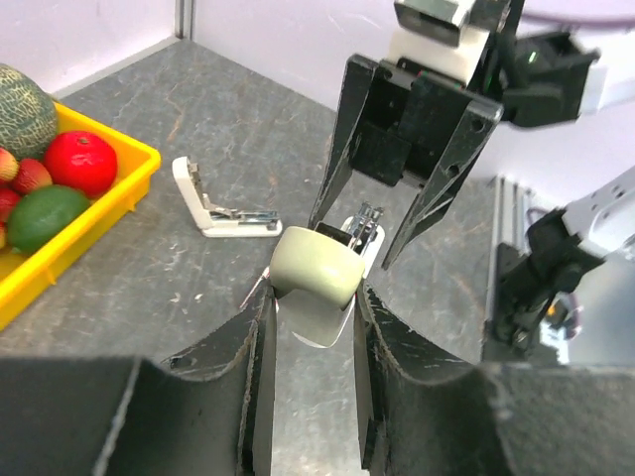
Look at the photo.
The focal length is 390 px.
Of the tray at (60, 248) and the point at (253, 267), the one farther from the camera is the point at (253, 267).
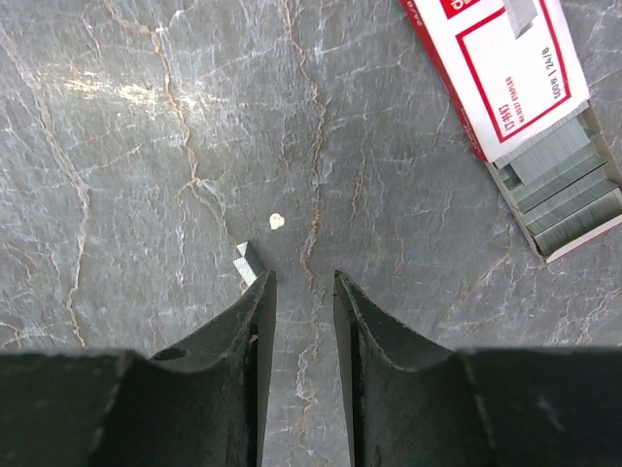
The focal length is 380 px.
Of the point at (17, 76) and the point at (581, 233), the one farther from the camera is the point at (581, 233).
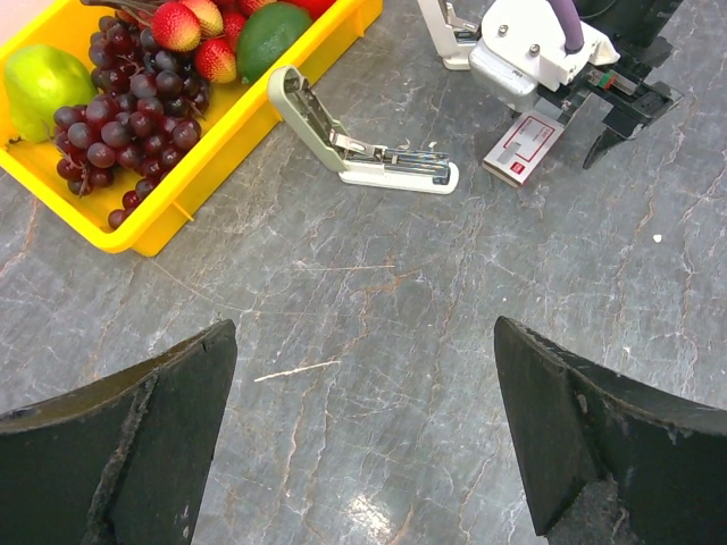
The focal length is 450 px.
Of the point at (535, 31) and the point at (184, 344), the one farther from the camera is the point at (535, 31).
